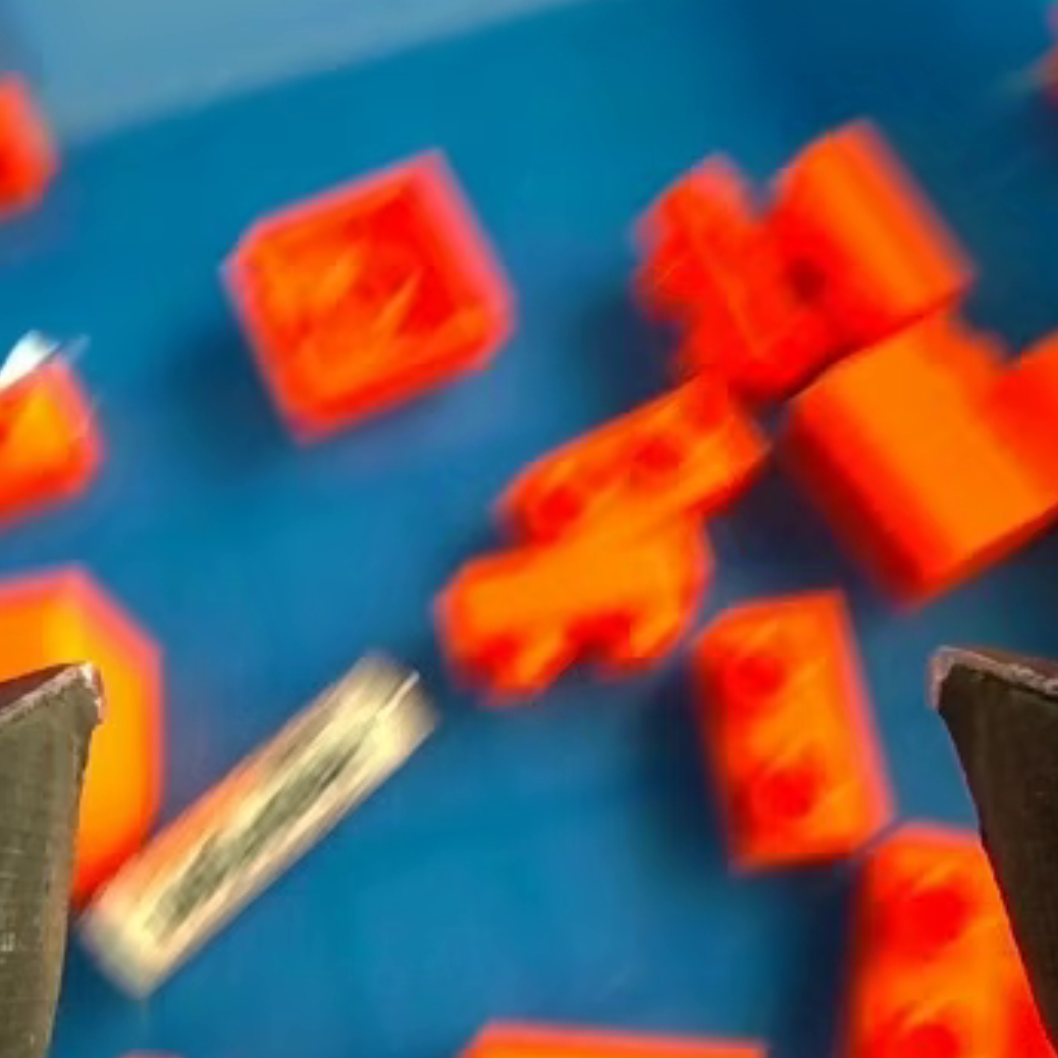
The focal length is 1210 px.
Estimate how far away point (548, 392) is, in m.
0.184
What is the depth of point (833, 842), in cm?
14.8
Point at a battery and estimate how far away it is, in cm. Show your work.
Position in the image: (258, 821)
Opposite edges: (102, 962), (415, 680)
Size in the image = √((415 - 102)² + (962 - 680)²) = 421 px
Physical size ≈ 5.7 cm
Distance from the camera = focal length × physical size / size in the image = 1210 × 5.7 / 421 = 16.4 cm
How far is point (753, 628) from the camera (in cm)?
15.8
